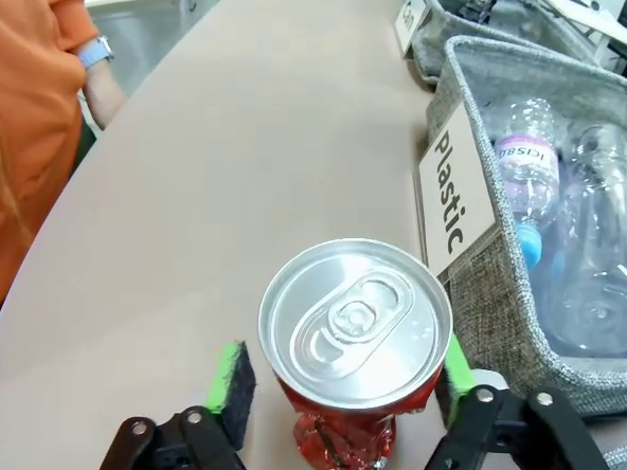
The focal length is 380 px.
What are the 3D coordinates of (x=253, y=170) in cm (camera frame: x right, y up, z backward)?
(-4.8, 5.1, -30.2)

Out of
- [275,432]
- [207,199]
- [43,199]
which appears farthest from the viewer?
[43,199]

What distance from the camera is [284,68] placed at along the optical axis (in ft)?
1.344

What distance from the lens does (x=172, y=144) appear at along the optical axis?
321 mm

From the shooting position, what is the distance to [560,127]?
0.327 m

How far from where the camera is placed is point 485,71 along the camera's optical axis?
300 mm

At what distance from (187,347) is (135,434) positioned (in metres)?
0.128

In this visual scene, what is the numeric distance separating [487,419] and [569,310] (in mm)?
192

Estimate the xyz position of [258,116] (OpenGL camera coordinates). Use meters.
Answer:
(-0.051, 0.111, -0.348)

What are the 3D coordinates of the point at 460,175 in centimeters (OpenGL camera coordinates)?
(9.1, 3.8, -22.5)

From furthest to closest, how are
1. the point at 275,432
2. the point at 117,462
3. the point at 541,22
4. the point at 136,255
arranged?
the point at 541,22
the point at 136,255
the point at 275,432
the point at 117,462

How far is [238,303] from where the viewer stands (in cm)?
23.1

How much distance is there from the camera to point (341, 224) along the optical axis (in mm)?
273

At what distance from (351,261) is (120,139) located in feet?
1.005

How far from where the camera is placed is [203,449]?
0.270 feet

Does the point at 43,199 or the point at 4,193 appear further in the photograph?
the point at 43,199

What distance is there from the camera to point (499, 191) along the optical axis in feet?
0.577

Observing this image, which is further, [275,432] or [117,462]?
[275,432]

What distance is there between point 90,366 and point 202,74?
12.98 inches

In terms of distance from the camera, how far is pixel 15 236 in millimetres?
280

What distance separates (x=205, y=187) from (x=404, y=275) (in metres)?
0.217

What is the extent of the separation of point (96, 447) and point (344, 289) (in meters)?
0.177

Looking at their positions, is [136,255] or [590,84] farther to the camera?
[590,84]
